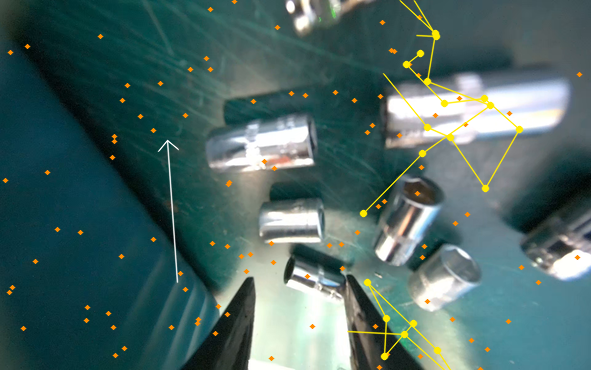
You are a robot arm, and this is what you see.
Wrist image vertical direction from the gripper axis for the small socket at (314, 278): up
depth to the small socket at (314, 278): 8.6 cm
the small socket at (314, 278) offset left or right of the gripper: 0.8 cm right
